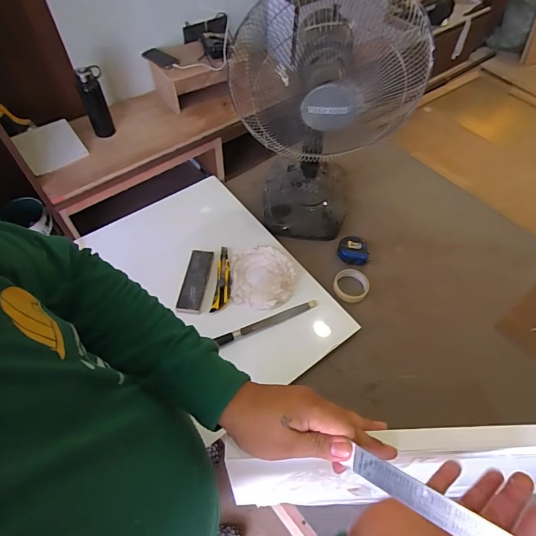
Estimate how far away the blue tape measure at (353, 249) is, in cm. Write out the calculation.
Edge pixels: (336, 254), (369, 254)
True span across the view ≈ 9.1 cm
Apparent span = 369 - 336 = 33 px
Focal length ≈ 370 px
Distance = focal length * true span / apparent span = 370 * 9.1 / 33 = 102.0 cm
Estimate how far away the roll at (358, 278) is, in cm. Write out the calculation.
Edge pixels: (332, 285), (370, 285)
True span across the view ≈ 9.8 cm
Apparent span = 370 - 332 = 38 px
Distance = focal length * true span / apparent span = 370 * 9.8 / 38 = 95.4 cm
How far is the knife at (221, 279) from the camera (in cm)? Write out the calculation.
Edge pixels: (227, 247), (215, 311)
True span across the view ≈ 16.5 cm
Apparent span = sqrt((227 - 215)^2 + (311 - 247)^2) = 65 px
Distance = focal length * true span / apparent span = 370 * 16.5 / 65 = 93.9 cm
